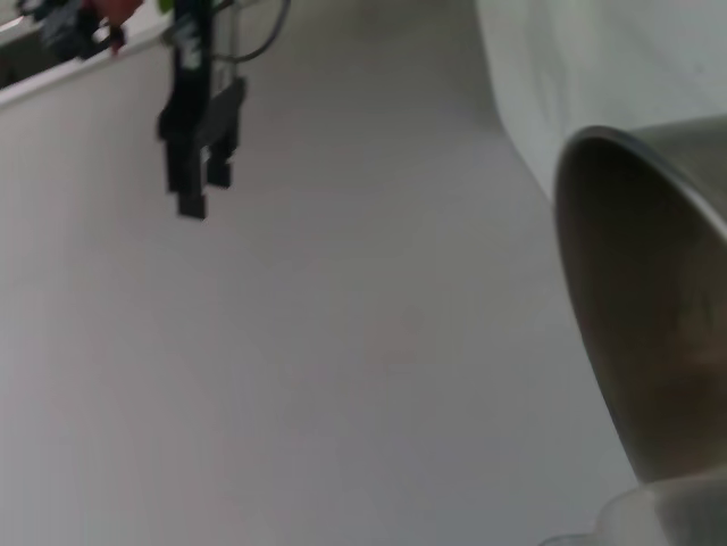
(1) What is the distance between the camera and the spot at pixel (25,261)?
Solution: 74.3 centimetres
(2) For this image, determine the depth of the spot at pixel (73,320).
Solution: 69.6 centimetres
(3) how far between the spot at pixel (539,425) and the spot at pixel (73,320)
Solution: 45.7 centimetres
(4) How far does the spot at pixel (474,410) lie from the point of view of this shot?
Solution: 56.5 centimetres
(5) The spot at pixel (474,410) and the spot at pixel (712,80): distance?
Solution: 33.4 centimetres
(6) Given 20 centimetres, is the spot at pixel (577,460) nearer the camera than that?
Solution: no
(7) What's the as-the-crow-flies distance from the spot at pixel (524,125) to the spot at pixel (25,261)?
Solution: 52.9 centimetres
